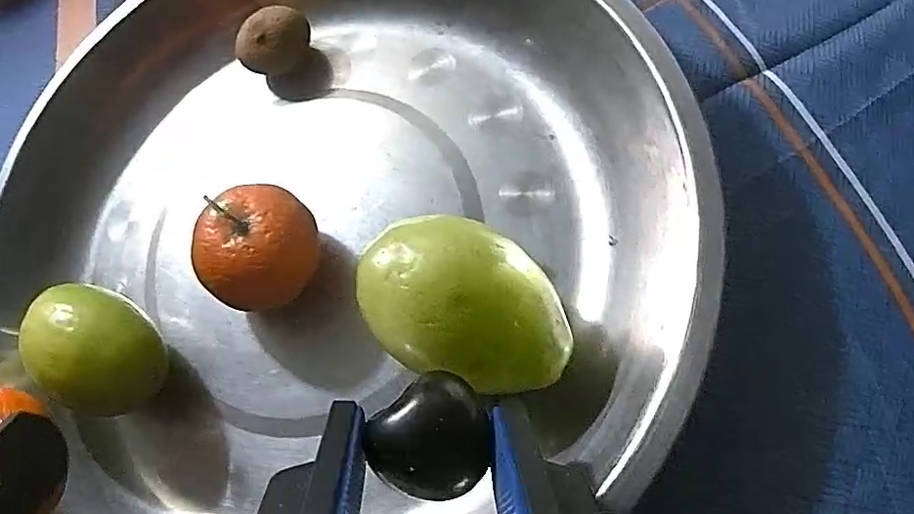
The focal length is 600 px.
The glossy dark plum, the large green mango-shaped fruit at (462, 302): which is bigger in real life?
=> the large green mango-shaped fruit
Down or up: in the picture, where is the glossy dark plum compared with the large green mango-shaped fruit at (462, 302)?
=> down
